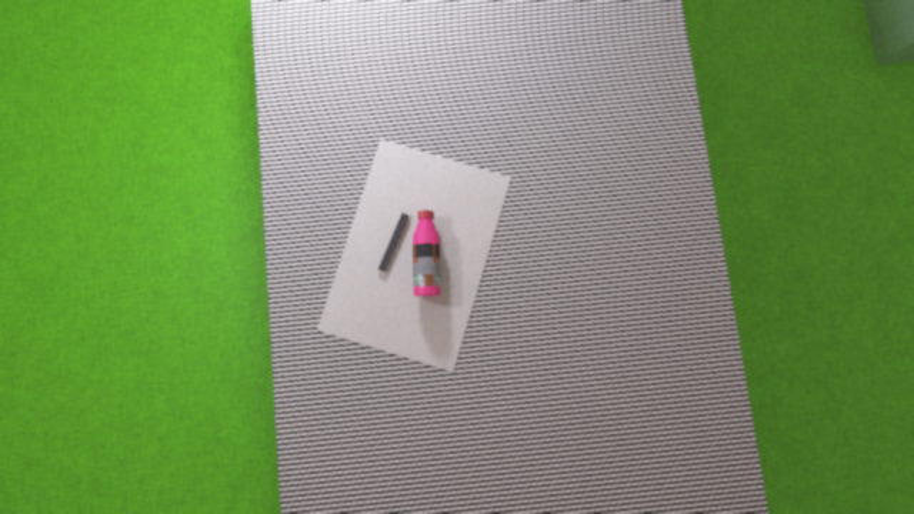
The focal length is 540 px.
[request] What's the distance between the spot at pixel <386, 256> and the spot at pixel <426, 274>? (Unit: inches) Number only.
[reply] 3.7
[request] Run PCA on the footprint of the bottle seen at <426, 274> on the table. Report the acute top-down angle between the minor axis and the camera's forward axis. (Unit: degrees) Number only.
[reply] 89
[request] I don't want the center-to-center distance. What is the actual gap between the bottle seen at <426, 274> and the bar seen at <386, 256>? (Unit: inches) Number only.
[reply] 0.8
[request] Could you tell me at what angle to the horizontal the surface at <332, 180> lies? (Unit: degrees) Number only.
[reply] 0
